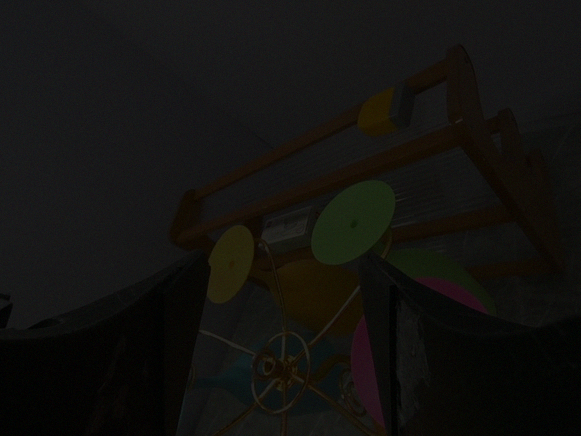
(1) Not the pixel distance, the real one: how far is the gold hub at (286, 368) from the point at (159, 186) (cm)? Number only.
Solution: 62.7
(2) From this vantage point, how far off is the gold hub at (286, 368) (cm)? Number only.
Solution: 25.1
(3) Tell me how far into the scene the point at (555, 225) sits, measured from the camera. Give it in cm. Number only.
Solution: 45.0
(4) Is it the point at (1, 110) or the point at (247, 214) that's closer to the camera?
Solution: point at (247, 214)
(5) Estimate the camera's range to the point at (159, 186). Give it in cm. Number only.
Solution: 77.8
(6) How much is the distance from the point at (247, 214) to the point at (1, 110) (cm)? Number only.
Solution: 50.5
